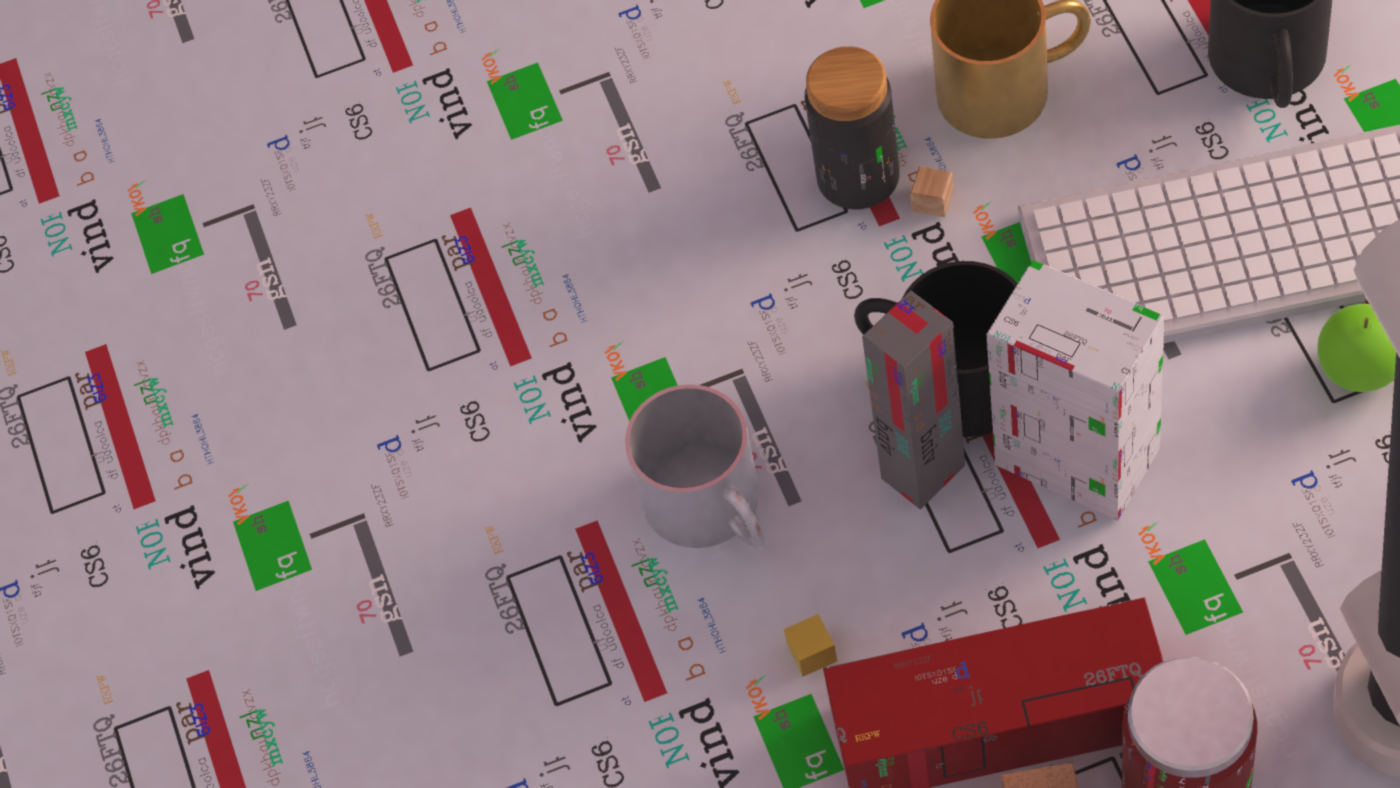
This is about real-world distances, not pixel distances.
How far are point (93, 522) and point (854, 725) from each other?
22.88 inches

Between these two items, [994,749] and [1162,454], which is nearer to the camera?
[994,749]

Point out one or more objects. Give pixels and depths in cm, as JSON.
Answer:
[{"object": "mug", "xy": [695, 468], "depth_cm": 208.9}, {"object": "keyboard", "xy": [1229, 233], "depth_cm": 211.9}]

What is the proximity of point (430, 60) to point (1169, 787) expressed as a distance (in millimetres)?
841

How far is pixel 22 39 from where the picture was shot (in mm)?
2355

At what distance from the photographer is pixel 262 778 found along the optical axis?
6.609 ft

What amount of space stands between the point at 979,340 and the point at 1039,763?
1.053 feet

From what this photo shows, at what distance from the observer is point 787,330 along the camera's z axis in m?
2.14

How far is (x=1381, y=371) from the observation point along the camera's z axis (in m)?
2.02

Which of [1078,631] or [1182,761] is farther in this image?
[1078,631]

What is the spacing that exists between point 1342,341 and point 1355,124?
22.0 centimetres

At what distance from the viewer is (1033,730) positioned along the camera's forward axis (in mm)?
1907

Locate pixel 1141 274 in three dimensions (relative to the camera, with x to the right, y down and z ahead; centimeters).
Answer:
(30.9, -8.4, 211.0)

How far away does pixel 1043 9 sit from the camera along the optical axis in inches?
84.32

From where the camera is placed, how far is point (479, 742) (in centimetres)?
200.9

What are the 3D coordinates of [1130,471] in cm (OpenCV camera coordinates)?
(28.7, 5.2, 200.7)

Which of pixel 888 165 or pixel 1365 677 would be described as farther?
pixel 888 165

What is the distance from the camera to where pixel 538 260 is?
2.19 meters
